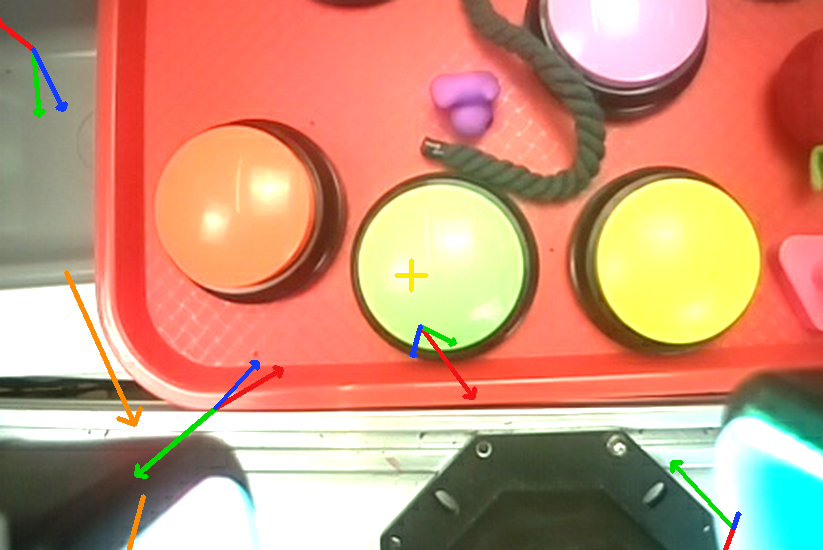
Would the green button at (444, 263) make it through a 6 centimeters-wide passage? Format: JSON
{"result": false}
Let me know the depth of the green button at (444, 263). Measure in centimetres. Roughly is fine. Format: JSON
{"result_cm": 26}
